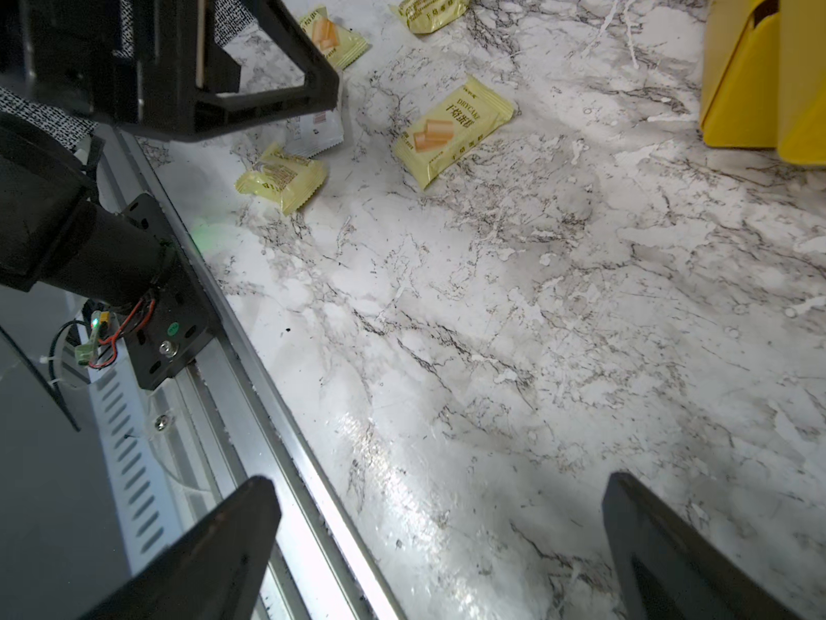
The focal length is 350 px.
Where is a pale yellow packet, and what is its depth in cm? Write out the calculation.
Pixel: (474, 110)
Edges: (404, 165), (494, 92)
Apparent size = sqrt((494 - 404)**2 + (165 - 92)**2) = 116 px
Actual size ~ 8.6 cm
Distance = focal length * actual size / apparent size = 350 * 8.6 / 116 = 25.9 cm
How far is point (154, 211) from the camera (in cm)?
34.2
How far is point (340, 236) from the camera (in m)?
0.28
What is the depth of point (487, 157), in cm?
26.5
